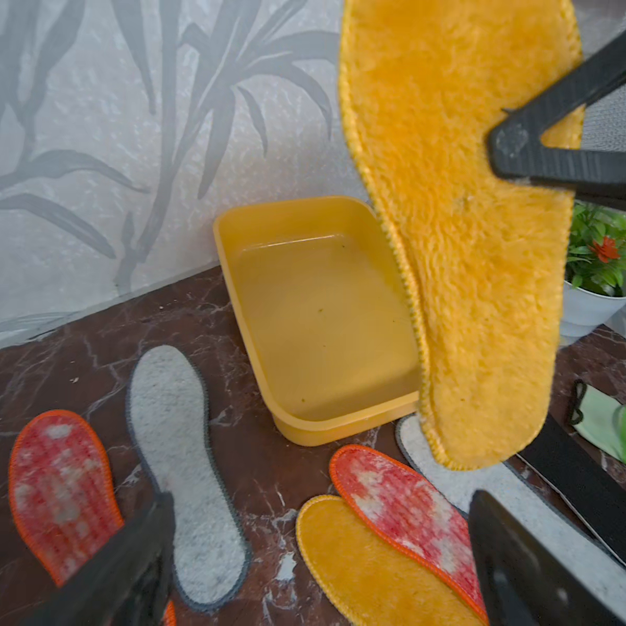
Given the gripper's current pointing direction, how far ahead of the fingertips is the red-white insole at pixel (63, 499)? I'd say 14.2 cm.
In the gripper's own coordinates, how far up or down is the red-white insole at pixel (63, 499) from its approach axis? You'd move 18.9 cm down.
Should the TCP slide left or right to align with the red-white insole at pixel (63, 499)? Left, no doubt.
